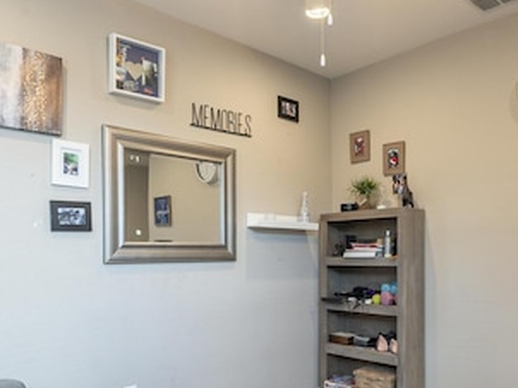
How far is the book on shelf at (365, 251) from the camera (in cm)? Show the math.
Endpoints: (343, 250), (382, 250)
Real span ≈ 28.5 cm
Span in pixels = 382 - 343 = 39 px
Focal length ≈ 490 px
Distance from the camera = focal length × real span / span in pixels = 490 × 28.5 / 39 = 358.1 cm
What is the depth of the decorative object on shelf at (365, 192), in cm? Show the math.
Endpoints: (365, 176), (365, 209)
Real span ≈ 24.7 cm
Span in pixels = 209 - 176 = 33 px
Distance from the camera = focal length × real span / span in pixels = 490 × 24.7 / 33 = 366.8 cm
